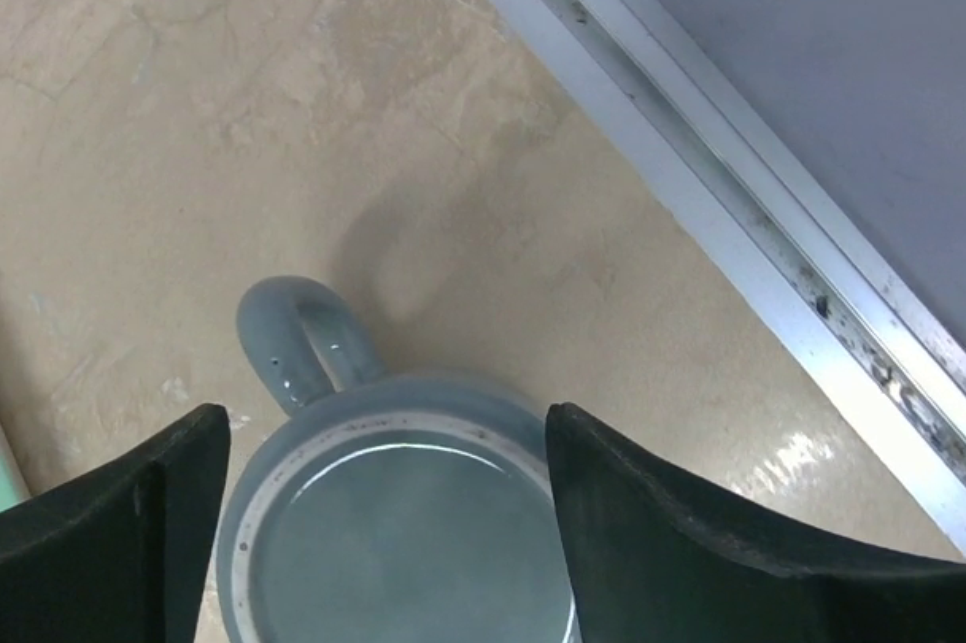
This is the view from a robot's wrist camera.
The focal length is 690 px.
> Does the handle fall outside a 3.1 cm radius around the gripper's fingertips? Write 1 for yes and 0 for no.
1
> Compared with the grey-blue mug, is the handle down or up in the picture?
Up.
